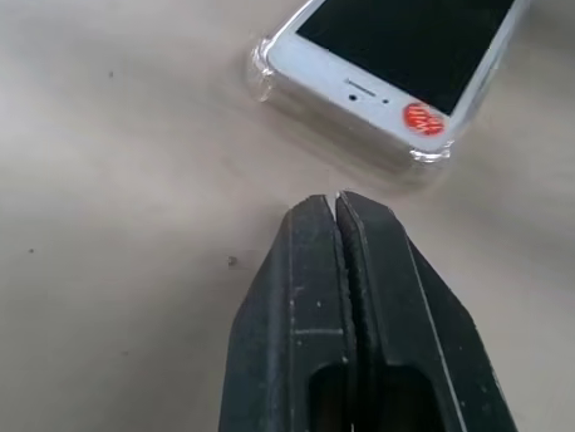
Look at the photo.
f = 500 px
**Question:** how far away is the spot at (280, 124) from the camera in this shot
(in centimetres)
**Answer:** 12.9 centimetres

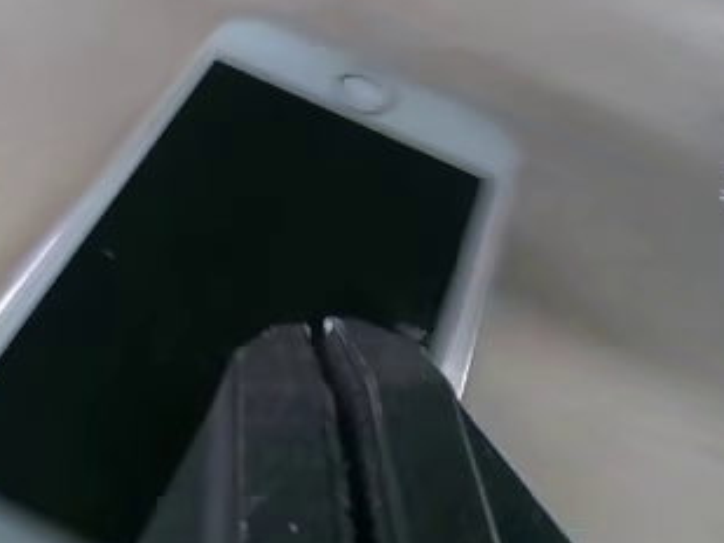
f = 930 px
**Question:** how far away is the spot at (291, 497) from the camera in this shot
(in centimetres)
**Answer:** 6.3 centimetres

